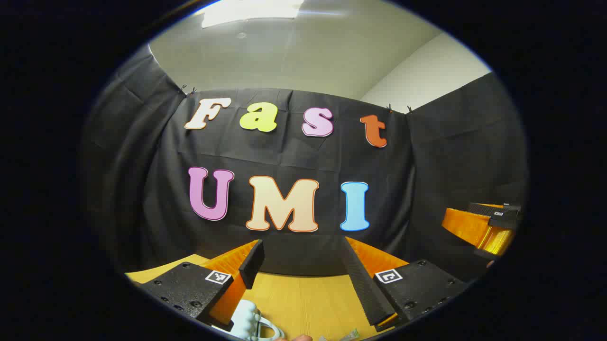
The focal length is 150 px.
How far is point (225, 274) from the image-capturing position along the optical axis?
64mm

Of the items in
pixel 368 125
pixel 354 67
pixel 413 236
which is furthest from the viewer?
pixel 354 67

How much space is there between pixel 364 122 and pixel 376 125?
0.278ft

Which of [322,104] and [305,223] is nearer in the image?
[305,223]

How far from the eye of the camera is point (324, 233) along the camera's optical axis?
26.34 inches

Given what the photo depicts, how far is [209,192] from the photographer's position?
25.97 inches

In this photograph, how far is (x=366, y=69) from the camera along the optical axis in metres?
1.407

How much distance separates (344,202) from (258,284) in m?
0.637

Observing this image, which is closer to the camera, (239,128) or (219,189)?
(219,189)

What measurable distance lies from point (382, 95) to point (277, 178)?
1813 mm

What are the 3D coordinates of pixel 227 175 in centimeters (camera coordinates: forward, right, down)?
(66.6, -36.2, 1.4)

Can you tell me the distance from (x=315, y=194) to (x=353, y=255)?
0.606 m

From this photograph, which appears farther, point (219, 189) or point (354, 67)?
point (354, 67)

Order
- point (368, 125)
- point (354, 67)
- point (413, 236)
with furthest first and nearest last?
point (354, 67)
point (368, 125)
point (413, 236)

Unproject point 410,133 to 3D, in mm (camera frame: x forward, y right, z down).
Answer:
(771, 699, -295)

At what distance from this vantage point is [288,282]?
1.840 ft

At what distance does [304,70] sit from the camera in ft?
5.401

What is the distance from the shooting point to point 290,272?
24.89 inches

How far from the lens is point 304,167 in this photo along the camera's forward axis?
0.741 meters

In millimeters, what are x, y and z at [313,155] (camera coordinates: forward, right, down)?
(760, 53, -105)

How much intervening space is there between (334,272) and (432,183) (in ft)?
2.544

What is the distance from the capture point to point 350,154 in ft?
2.549

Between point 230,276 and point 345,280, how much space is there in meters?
0.812
